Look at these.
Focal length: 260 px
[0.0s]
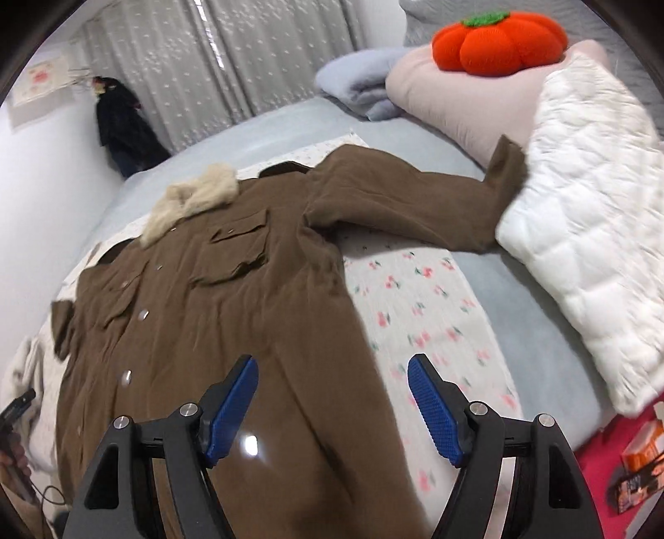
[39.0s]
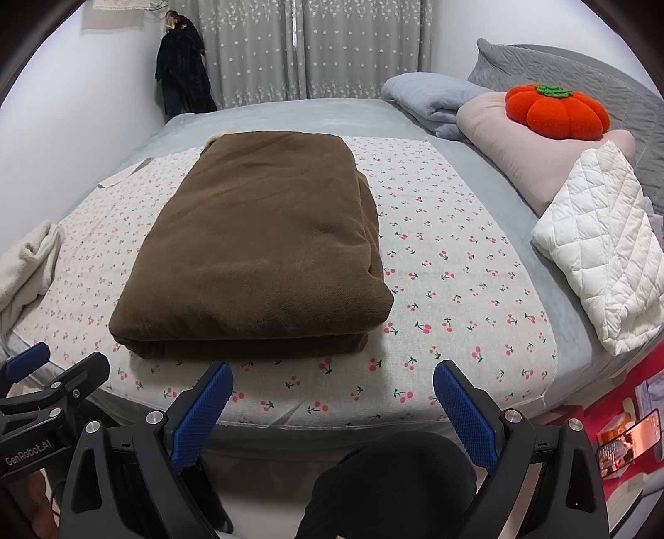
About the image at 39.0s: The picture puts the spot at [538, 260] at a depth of 281 millimeters.
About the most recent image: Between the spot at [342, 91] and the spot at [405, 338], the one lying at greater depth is the spot at [342, 91].
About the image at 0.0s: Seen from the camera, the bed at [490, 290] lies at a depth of 214 millimeters.
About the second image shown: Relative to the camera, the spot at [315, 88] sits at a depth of 1707 millimeters.
